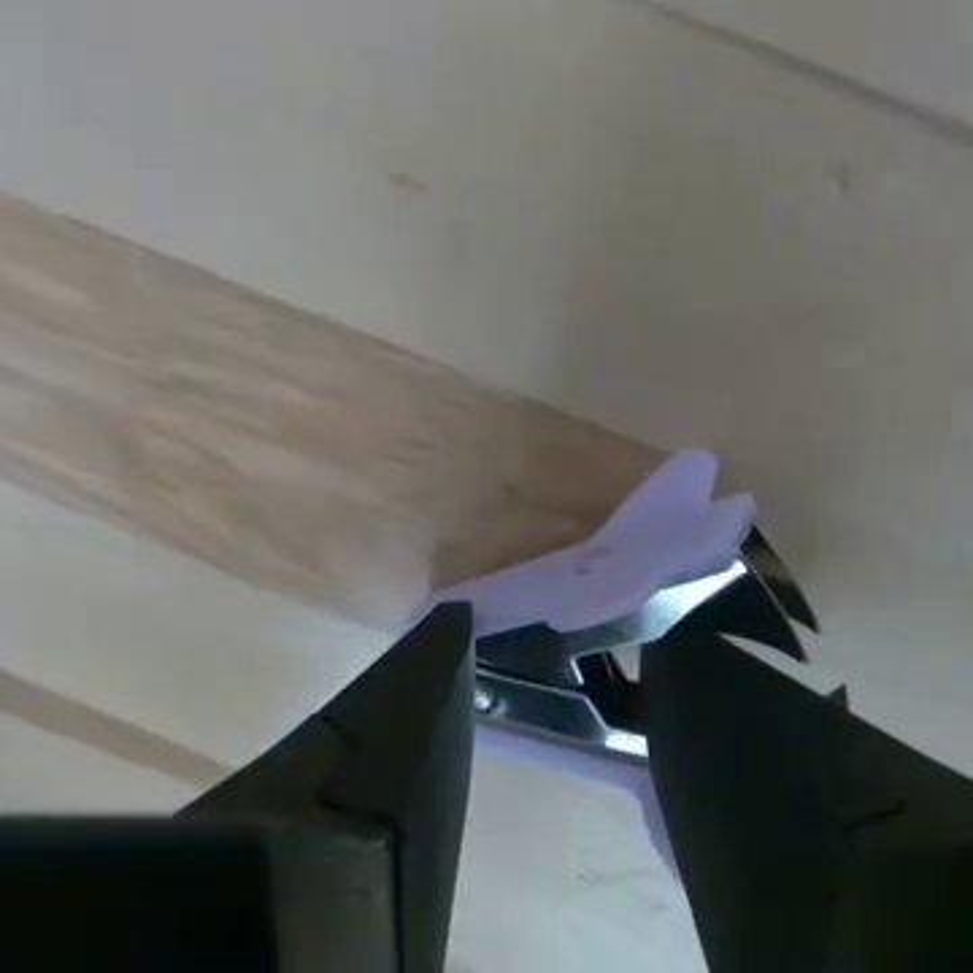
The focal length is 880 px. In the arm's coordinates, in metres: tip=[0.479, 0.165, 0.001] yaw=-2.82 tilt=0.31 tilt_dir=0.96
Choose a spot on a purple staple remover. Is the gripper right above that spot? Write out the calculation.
Purple staple remover: pixel (677, 558)
Going straight down, the gripper lands at: (560, 639)
Gap right in the image ≈ 0.012 m
Gap up in the image ≈ 0.012 m
Image right, in the arm's axes = (cos(yaw), sin(yaw)) = (cos(-2.82), sin(-2.82)) = (-0.949, -0.316)
Image up, in the arm's axes = (-sin(yaw), cos(yaw)) = (0.316, -0.949)
Move = gap right × image right + gap up × image up = 0.012 × (-0.949, -0.316) + 0.012 × (0.316, -0.949) = (-0.008, -0.015) m
Target = tip + move = (0.479, 0.165) + (-0.008, -0.015) = (0.471, 0.150) m
Distance to move = √((-0.008)² + (-0.015)²) = 0.017 m
Lined up (within 0.02 m)? 0.017 < 0.02, so yes
